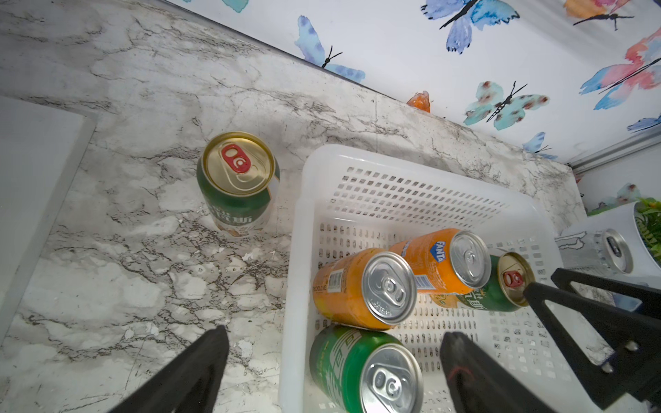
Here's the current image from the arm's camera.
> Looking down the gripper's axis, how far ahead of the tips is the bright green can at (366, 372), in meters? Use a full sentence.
The approach-axis offset between the TCP and the bright green can at (366, 372) is 0.04 m.
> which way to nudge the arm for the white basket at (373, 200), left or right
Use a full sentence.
Compared with the jaws, the white basket at (373, 200) is off to the right.
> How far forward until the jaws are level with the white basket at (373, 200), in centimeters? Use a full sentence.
The fingertips would draw level with the white basket at (373, 200) after a forward move of 21 cm.
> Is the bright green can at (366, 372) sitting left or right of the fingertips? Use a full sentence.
The side of the gripper that the bright green can at (366, 372) is on is the right.
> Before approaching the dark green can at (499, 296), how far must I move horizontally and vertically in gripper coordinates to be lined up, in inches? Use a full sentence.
To center the dark green can at (499, 296) on the tool axis, the gripper moves 7 in right and 4 in down.
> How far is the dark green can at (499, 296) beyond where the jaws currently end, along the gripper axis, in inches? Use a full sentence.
The forward distance from the fingertips along the approach axis to the dark green can at (499, 296) is 4 in.
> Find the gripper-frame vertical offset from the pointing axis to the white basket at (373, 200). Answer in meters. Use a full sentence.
The up/down move of the end effector in its own frame that lines it up with the white basket at (373, 200) is 0.03 m down.
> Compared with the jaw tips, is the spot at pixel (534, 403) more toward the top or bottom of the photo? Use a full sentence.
The spot at pixel (534, 403) is nearer the bottom of the photo than the jaw tips.
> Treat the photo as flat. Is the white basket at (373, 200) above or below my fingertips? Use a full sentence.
The white basket at (373, 200) appears above the fingertips in the photo.
